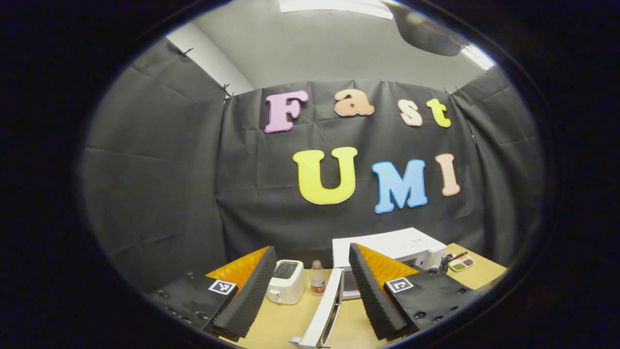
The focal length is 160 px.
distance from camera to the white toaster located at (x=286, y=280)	0.451 m
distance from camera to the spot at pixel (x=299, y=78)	2.170 m
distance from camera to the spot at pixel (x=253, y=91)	0.949 m
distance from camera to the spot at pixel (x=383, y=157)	0.811 m
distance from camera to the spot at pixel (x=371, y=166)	0.817 m
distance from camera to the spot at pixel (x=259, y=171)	0.847 m
